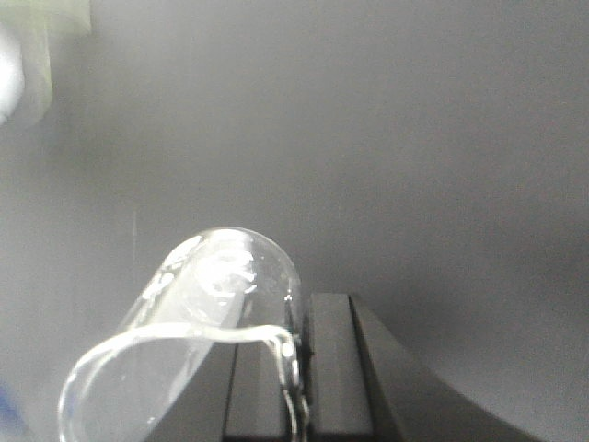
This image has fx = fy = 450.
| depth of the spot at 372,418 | 7.4 centimeters |
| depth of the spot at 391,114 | 28.5 centimeters |
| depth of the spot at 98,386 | 11.7 centimeters |
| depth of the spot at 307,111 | 32.9 centimeters |
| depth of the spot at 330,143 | 31.0 centimeters |
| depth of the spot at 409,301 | 25.5 centimeters |
